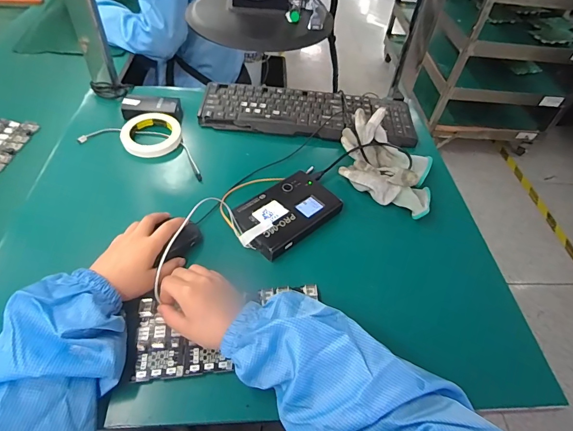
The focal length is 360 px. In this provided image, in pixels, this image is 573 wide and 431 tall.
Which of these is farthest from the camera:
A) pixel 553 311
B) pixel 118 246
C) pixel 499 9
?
pixel 499 9

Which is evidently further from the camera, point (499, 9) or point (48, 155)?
point (499, 9)

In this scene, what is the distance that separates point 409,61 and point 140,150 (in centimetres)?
57.3

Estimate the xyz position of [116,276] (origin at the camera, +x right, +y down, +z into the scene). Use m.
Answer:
(-0.197, 0.071, 0.415)

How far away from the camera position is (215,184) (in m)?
0.614

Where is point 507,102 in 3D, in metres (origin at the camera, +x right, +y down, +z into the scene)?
(1.124, -0.578, 1.829)

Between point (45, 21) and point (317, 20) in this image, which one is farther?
point (45, 21)

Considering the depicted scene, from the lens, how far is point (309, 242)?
54.7 centimetres

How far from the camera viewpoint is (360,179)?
1.958 ft

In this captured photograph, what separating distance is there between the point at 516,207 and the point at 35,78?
6.126 ft

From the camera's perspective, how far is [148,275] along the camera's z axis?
0.435 m

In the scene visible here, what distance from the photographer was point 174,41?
932mm

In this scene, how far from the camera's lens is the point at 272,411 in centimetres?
37.7

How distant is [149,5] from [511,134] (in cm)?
182.5

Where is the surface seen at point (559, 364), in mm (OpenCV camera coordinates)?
(955, 522, 1259)

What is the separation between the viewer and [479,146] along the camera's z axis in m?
2.009

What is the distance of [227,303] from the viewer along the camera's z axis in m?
0.416

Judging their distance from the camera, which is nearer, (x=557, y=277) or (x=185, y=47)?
(x=185, y=47)

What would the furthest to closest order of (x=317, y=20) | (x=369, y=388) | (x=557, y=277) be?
(x=557, y=277) > (x=317, y=20) > (x=369, y=388)

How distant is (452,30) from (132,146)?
157.4 centimetres

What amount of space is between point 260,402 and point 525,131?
205.1 cm

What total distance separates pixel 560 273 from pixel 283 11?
1.560 meters

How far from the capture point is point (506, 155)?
77.26 inches
